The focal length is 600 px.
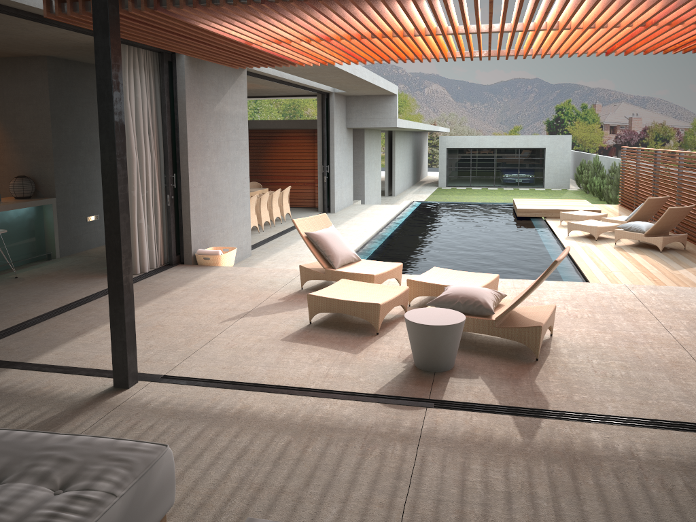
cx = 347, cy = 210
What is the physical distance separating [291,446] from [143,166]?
17.7 ft

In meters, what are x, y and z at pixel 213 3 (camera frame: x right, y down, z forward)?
(-1.04, -1.60, 4.65)

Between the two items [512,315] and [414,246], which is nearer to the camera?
[512,315]

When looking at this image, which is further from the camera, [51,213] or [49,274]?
[51,213]

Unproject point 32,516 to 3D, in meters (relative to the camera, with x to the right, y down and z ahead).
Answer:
(-1.14, 1.11, 2.18)

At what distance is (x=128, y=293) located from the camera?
4232 mm

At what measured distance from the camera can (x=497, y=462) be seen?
327 centimetres

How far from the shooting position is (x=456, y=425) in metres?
3.68

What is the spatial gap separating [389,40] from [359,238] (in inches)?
260

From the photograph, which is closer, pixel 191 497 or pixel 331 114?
pixel 191 497

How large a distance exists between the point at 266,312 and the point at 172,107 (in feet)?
11.9

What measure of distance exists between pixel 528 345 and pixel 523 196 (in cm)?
2368

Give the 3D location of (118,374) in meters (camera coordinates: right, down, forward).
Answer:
(-1.63, 1.16, 4.26)

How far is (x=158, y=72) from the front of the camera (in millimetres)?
8222

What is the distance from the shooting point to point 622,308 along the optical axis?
245 inches

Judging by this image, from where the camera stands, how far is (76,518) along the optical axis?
2162mm

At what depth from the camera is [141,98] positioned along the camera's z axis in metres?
7.86

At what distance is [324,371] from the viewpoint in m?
4.60

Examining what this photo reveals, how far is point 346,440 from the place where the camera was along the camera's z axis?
11.5 feet

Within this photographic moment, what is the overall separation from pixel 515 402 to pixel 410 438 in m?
0.91

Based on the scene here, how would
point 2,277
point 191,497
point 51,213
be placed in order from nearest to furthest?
point 191,497
point 2,277
point 51,213

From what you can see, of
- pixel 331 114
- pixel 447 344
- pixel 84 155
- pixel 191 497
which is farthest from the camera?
pixel 331 114

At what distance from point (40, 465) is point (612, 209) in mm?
16834
